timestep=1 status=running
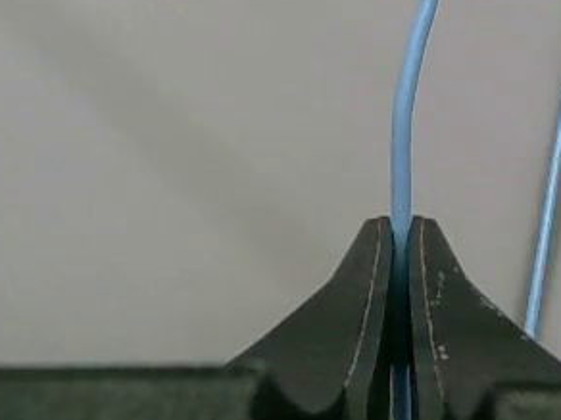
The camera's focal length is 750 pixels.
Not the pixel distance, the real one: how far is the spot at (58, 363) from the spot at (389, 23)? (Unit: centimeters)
48.3 cm

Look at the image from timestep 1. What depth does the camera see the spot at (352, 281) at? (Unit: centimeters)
11.0 cm

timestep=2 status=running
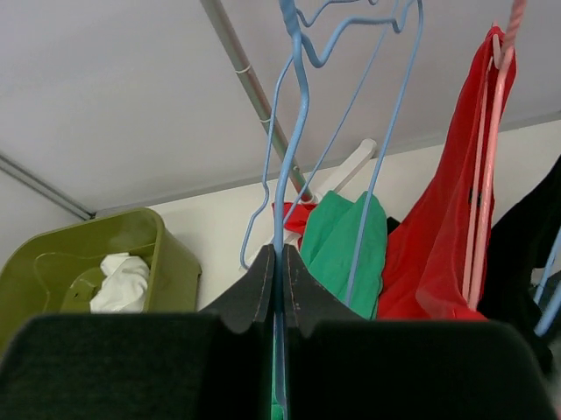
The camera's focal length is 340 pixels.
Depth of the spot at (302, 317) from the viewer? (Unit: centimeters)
7.5 cm

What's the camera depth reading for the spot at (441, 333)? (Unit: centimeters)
3.3 cm

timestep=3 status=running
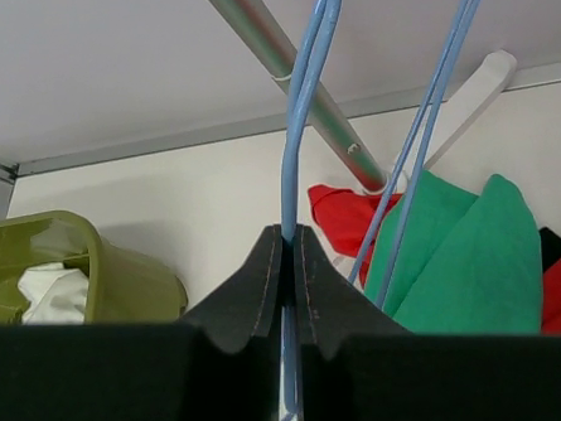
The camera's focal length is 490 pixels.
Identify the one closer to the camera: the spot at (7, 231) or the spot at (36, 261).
the spot at (7, 231)

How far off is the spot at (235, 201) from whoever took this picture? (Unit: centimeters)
60.6 cm

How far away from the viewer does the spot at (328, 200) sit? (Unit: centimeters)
48.7 cm

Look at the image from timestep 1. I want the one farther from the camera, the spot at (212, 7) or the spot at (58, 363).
the spot at (58, 363)

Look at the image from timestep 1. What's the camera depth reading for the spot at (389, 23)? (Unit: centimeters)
76.8 cm

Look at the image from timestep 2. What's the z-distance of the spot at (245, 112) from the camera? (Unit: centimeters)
65.9 cm

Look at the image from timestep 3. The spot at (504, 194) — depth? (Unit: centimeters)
43.1 cm

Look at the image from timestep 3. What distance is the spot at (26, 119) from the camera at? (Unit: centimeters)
68.3 cm

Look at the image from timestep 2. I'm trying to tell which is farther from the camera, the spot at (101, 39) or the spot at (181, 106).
the spot at (181, 106)

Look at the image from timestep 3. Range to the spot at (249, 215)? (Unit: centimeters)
59.0 cm

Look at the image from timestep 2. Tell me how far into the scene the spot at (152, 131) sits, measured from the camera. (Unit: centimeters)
70.4 cm

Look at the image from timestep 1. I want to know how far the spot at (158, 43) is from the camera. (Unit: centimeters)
70.5 cm

